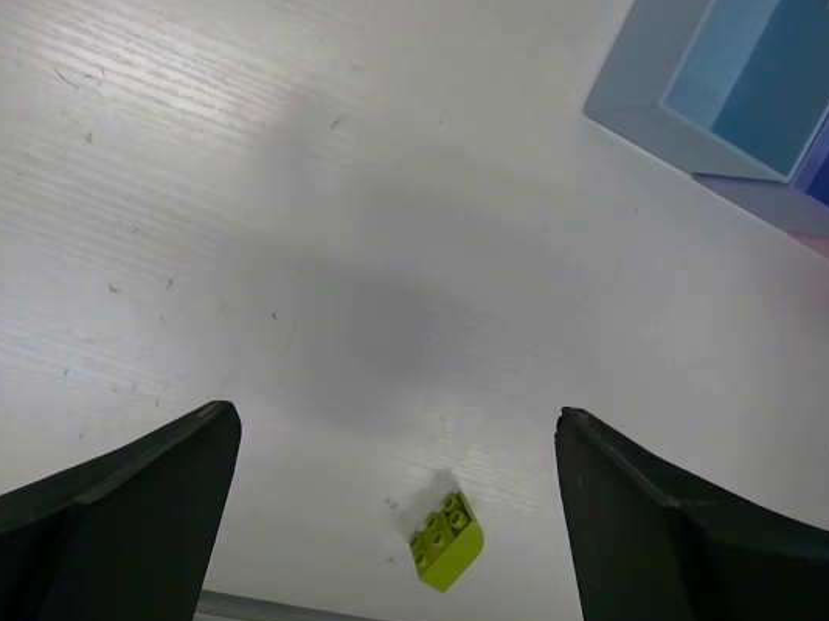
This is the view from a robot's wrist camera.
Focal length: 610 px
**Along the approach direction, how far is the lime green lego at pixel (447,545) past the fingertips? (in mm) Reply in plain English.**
The forward distance from the fingertips along the approach axis to the lime green lego at pixel (447,545) is 52 millimetres.

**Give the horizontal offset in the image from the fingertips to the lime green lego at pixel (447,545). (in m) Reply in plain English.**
The TCP must translate sideways to align with the lime green lego at pixel (447,545), by 0.024 metres right.

